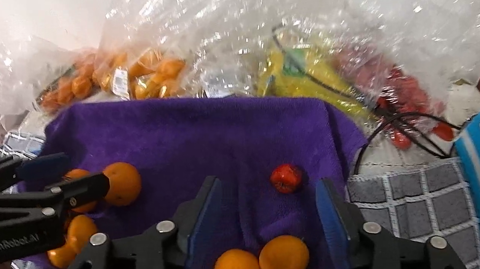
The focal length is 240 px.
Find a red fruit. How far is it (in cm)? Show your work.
Location: (286, 179)
Edges: (276, 188), (297, 167)
Size in the image = sqrt((297 - 276)**2 + (188 - 167)**2) = 30 px
Physical size ~ 2.5 cm
Depth = focal length * physical size / size in the image = 240 * 2.5 / 30 = 20.0 cm
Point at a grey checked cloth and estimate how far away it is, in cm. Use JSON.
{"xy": [419, 203], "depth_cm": 17.2}
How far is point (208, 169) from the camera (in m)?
0.213
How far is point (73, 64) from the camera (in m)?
0.293
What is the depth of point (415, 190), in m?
0.181
